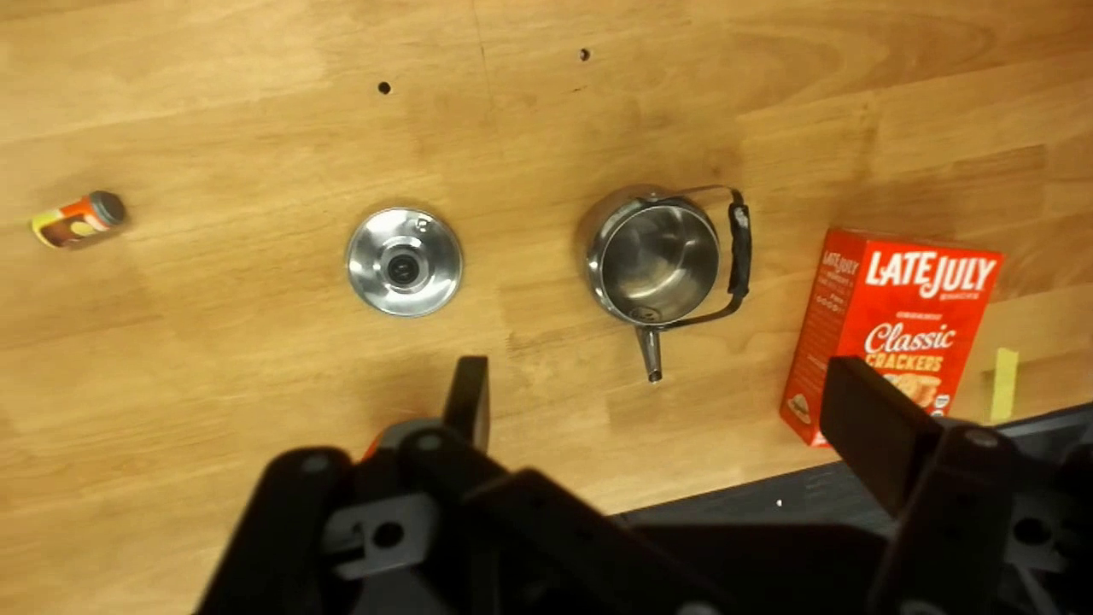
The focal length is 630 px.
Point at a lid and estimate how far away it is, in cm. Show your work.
Position in the image: (404, 257)
Opposite edges: (347, 262), (461, 262)
Size in pixels = 461 - 347 = 114 px
Physical size ≈ 9.3 cm
Distance = focal length · physical size / size in pixels = 630 · 9.3 / 114 = 51.4 cm
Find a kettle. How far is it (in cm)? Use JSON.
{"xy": [646, 236], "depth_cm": 55.0}
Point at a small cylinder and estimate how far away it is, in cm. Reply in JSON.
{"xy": [85, 219], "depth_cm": 46.6}
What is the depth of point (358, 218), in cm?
51.7
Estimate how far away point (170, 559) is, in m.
0.602
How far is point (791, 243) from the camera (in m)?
0.571
